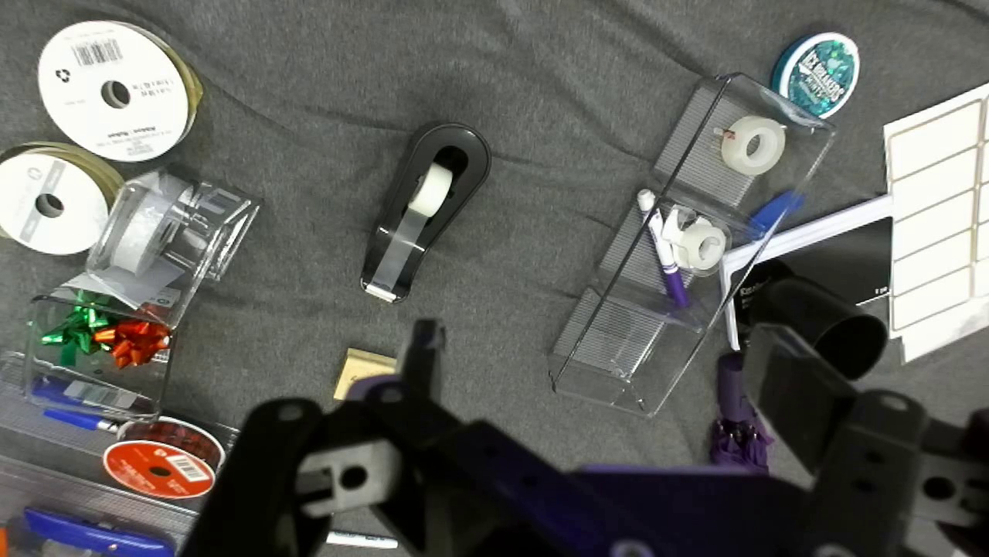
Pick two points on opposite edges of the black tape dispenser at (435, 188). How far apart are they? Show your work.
Physical size ≈ 16.2 cm
Edge pixels: (387, 300), (463, 125)
Apparent size = √((463 - 387)² + (300 - 125)²) = 191 px
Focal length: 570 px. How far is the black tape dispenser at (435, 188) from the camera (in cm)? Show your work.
Distance from the camera = focal length · physical size / apparent size = 570 · 16.2 / 191 = 48.3 cm
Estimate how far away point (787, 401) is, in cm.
14.0
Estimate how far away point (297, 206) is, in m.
0.509
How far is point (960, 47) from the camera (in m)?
0.561
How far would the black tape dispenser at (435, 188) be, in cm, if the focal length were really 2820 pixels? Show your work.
Distance from the camera = focal length · physical size / apparent size = 2820 · 16.2 / 191 = 239.2 cm
